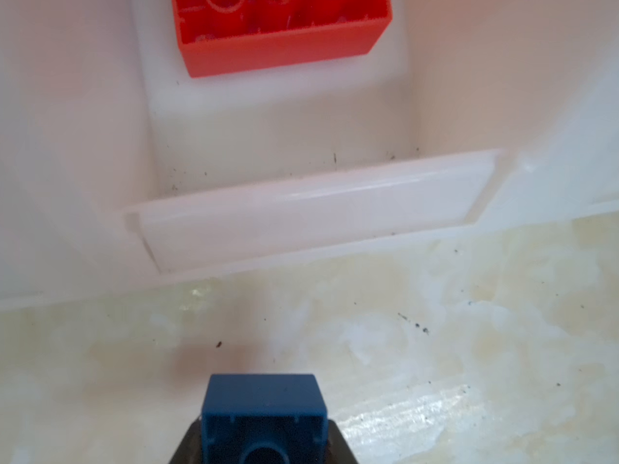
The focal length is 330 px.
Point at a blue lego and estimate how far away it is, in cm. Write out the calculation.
Position in the image: (263, 414)
Endpoints: (203, 454), (324, 454)
Size in pixels = 324 - 203 = 121 px
Real size ≈ 3.0 cm
Depth = focal length · real size / size in pixels = 330 · 3.0 / 121 = 8.2 cm
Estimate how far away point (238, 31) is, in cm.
10.0
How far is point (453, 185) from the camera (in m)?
0.083
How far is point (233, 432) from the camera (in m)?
0.080
